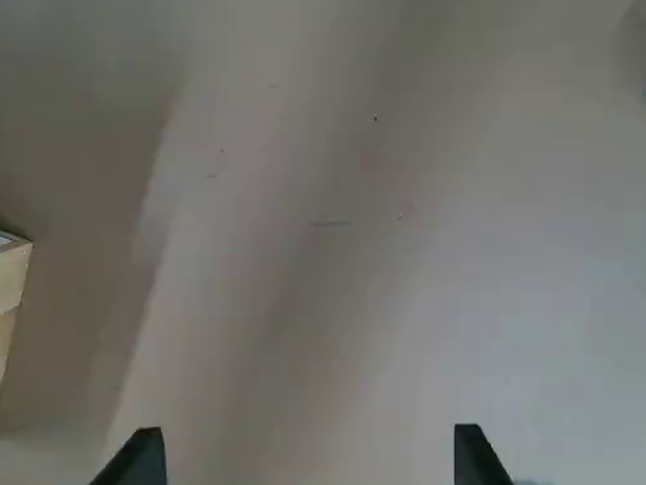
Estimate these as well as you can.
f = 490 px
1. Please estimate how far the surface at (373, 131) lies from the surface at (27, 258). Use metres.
0.389
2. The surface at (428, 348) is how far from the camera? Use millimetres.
530
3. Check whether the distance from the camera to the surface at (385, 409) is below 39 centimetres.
no
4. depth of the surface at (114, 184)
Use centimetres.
51.3
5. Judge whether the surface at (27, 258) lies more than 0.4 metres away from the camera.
yes
